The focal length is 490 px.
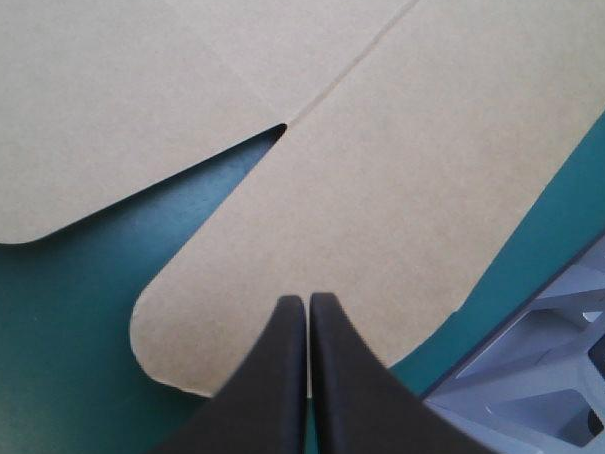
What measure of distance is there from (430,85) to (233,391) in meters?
0.18

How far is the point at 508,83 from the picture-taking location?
22.4cm

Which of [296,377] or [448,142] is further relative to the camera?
[448,142]

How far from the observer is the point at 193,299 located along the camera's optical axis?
0.19 m

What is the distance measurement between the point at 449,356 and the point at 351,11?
0.498 ft

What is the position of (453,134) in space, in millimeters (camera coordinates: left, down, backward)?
(-66, -41, -216)

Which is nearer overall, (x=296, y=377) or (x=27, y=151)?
(x=296, y=377)

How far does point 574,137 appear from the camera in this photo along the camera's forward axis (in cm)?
23.0

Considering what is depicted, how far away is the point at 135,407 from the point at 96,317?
0.113 ft

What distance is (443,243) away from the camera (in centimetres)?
21.1

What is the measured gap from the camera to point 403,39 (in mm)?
214

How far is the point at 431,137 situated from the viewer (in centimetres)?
21.3

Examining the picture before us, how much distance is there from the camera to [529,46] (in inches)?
8.98

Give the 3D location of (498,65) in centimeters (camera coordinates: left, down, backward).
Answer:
(-8.9, -7.4, -22.4)

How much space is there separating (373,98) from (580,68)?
0.11 metres

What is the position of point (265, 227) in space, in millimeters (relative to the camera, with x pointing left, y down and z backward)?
(15, 0, -195)

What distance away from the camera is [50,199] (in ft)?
0.59

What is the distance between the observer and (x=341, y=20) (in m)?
0.21

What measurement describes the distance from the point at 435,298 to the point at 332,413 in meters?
0.14
